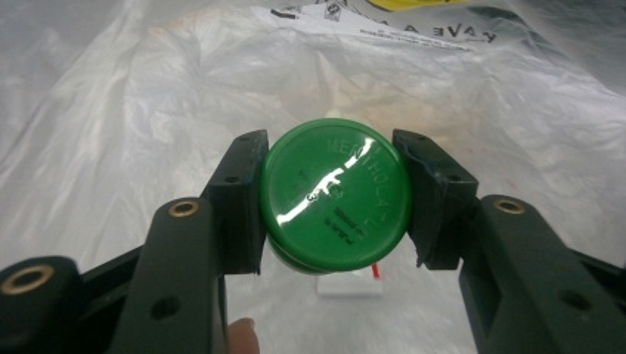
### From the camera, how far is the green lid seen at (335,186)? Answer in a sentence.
The distance from the camera to the green lid seen at (335,186) is 8 cm.

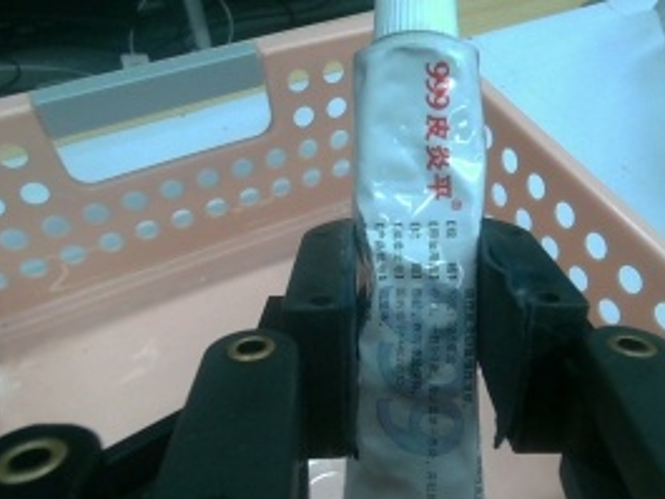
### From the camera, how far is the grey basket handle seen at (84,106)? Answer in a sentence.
The distance from the camera to the grey basket handle seen at (84,106) is 18 cm.

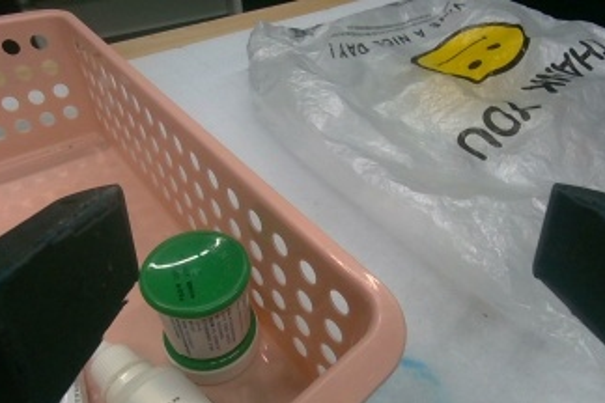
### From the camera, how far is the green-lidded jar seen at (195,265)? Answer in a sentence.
The distance from the camera to the green-lidded jar seen at (195,265) is 15 cm.

